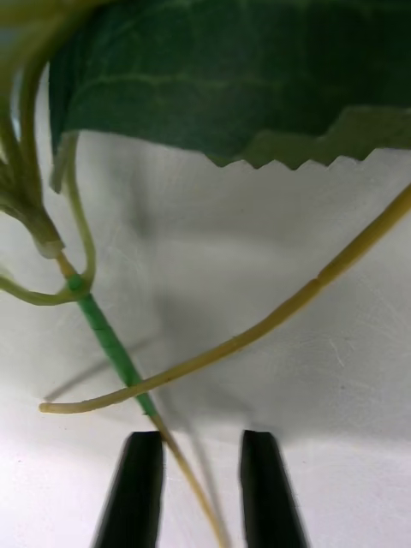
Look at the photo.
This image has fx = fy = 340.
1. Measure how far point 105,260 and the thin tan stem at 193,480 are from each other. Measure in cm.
9.4 centimetres.
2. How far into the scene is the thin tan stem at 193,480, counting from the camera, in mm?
129 millimetres.
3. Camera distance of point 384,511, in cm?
11.9 centimetres.
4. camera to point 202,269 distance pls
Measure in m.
0.087 metres.
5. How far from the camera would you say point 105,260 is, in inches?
3.6 inches.
